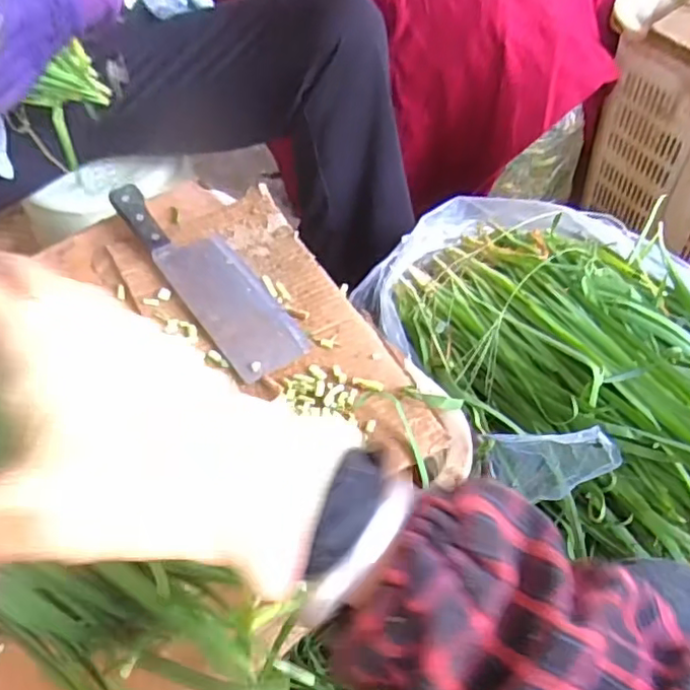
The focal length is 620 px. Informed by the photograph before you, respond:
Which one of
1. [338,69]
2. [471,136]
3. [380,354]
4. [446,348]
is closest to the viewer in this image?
[380,354]

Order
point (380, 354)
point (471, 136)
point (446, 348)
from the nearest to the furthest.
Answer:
point (380, 354)
point (446, 348)
point (471, 136)

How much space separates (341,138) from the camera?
2.650 ft

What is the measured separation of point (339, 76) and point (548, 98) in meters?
0.290

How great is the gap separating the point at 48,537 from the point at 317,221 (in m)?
0.734

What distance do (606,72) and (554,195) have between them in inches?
9.11

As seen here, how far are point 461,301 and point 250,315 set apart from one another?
8.76 inches

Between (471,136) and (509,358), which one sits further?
(471,136)

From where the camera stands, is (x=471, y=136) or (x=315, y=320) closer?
(x=315, y=320)

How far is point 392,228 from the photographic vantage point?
0.876 metres

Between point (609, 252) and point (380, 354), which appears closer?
point (380, 354)

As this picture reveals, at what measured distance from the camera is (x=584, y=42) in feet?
2.906

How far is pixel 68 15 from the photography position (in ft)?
2.101

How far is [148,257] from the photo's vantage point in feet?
2.164

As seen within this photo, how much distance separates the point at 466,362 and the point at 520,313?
0.079 meters

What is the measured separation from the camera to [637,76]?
3.162 feet

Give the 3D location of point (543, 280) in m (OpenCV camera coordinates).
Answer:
(0.215, -0.062, 0.673)

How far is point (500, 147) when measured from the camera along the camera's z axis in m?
0.930

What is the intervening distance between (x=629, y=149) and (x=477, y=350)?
598 millimetres

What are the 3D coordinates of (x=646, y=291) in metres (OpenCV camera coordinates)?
(0.333, -0.054, 0.675)

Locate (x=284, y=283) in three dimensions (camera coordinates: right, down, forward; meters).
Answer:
(-0.052, -0.050, 0.638)

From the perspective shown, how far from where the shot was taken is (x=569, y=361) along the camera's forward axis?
59.0 centimetres

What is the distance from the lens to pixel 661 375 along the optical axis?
1.863 ft
